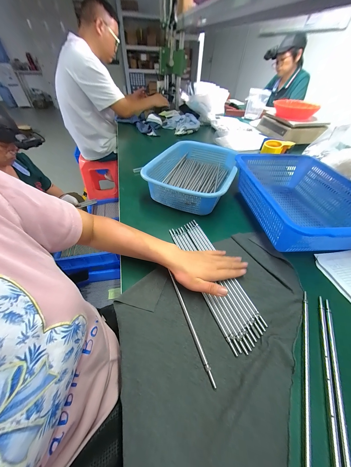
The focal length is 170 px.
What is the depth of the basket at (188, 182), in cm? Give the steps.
Edge pixels: (140, 171), (237, 171)
True span ≈ 32.3 cm
Span in the image = 237 - 140 = 97 px
Distance from the camera = focal length × true span / span in the image = 170 × 32.3 / 97 = 56.6 cm
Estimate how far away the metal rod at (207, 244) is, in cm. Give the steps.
Edge pixels: (189, 223), (264, 330)
True span ≈ 29.0 cm
Span in the image = √((264 - 189)² + (330 - 223)²) = 131 px
Distance from the camera = focal length × true span / span in the image = 170 × 29.0 / 131 = 37.6 cm
